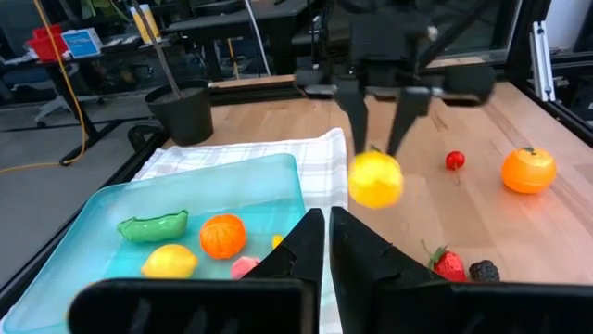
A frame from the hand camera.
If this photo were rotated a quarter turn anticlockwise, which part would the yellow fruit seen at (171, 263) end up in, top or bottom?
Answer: Bottom
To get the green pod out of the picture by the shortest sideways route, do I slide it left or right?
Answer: Left
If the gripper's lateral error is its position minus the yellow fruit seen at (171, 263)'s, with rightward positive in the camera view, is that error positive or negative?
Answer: Positive
